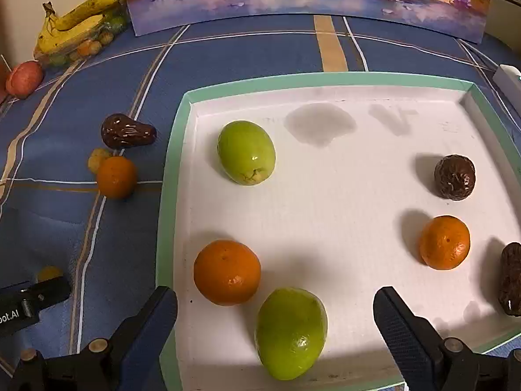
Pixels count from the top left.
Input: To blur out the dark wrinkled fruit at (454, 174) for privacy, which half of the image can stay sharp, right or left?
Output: Left
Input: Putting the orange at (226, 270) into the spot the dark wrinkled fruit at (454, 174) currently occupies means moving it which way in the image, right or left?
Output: Right
